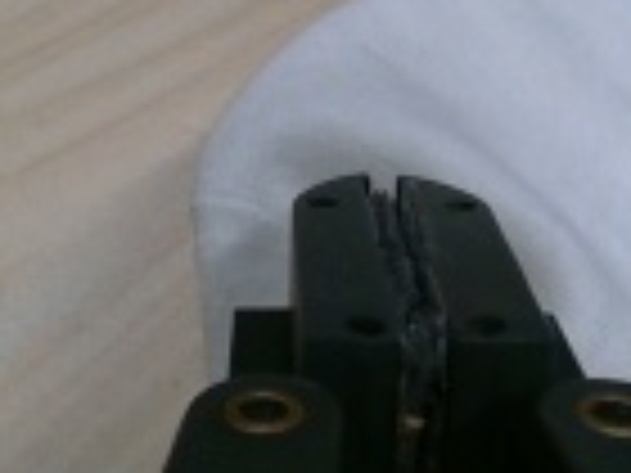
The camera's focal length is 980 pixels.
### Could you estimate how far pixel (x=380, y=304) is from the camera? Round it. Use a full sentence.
The camera is separated from pixel (x=380, y=304) by 8 centimeters.

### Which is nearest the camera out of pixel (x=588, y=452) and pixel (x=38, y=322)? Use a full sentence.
Between pixel (x=588, y=452) and pixel (x=38, y=322), the one more in the foreground is pixel (x=588, y=452).

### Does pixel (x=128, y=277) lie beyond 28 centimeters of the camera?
Nope

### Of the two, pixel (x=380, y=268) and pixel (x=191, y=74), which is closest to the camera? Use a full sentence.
Of pixel (x=380, y=268) and pixel (x=191, y=74), nearest the camera position is pixel (x=380, y=268).

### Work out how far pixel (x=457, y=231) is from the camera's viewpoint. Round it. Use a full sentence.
In this image, the depth of pixel (x=457, y=231) is roughly 9 centimeters.

